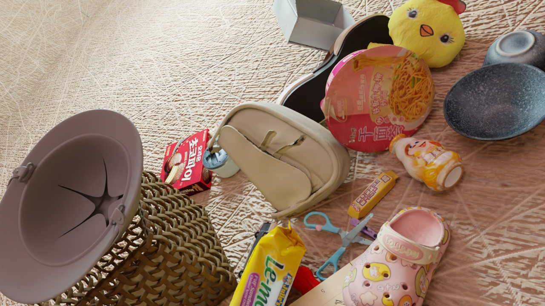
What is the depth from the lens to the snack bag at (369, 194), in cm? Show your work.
Opposite edges: (394, 172), (351, 217)
Physical size across the view: about 9.9 cm
Size in the image = sqrt((394 - 351)^2 + (217 - 172)^2) = 62 px
Focal length: about 390 px
Distance = focal length * physical size / size in the image = 390 * 9.9 / 62 = 62.3 cm
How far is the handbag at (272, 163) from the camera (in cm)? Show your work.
Opposite edges: (237, 105), (324, 199)
Physical size across the view: about 21.8 cm
Size in the image = sqrt((324 - 237)^2 + (199 - 105)^2) = 128 px
Distance = focal length * physical size / size in the image = 390 * 21.8 / 128 = 66.4 cm
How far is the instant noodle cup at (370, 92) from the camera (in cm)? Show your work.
Opposite edges: (321, 101), (433, 101)
Physical size across the view: about 18.5 cm
Size in the image = 433 - 321 = 112 px
Distance = focal length * physical size / size in the image = 390 * 18.5 / 112 = 64.4 cm
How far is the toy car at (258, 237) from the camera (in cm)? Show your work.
Opposite edges: (272, 222), (238, 277)
Physical size across the view: about 11.1 cm
Size in the image = sqrt((272 - 238)^2 + (277 - 222)^2) = 65 px
Distance = focal length * physical size / size in the image = 390 * 11.1 / 65 = 66.6 cm
